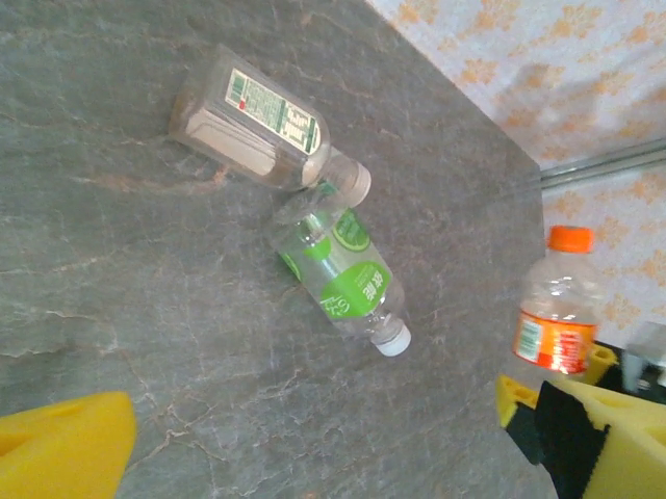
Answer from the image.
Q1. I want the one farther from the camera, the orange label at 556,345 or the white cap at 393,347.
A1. the white cap

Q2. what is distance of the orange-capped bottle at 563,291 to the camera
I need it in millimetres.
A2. 310 millimetres

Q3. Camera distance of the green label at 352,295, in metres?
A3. 0.312 metres

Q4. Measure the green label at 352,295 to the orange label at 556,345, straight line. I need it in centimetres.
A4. 16.1 centimetres

